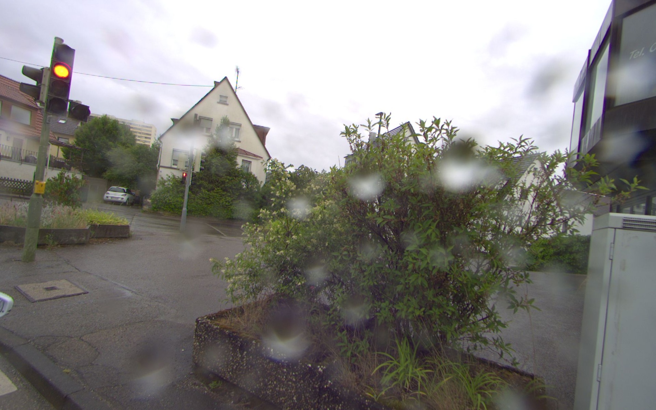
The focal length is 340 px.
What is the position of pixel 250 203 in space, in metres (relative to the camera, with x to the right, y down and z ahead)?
(-6.00, -0.81, 25.71)

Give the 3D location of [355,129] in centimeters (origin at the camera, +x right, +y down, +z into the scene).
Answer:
(19, -61, 251)

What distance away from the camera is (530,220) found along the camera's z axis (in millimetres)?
2321

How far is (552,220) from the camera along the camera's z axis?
2.12 meters

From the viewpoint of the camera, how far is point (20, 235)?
6.26m

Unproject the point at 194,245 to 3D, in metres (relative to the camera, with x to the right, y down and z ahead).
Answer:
(-3.73, 0.83, 9.33)

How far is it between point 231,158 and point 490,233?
81.4ft

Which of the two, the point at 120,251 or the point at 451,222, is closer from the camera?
the point at 451,222

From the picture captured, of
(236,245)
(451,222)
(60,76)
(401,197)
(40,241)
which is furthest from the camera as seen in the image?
(236,245)

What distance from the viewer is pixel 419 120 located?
2519mm

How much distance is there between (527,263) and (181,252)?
7.39 meters

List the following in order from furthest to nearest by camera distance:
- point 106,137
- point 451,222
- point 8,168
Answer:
point 106,137 → point 8,168 → point 451,222

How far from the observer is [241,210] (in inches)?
976

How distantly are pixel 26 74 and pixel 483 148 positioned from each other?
6987mm

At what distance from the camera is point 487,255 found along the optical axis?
223 cm

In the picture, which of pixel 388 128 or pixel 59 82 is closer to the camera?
pixel 388 128

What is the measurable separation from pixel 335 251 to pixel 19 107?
120ft

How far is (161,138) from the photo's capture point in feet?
85.2

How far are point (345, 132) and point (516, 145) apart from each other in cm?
120

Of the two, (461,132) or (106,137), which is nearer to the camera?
(461,132)

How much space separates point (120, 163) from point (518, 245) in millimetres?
34240

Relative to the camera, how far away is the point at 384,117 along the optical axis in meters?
2.48

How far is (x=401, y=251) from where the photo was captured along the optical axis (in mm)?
2375
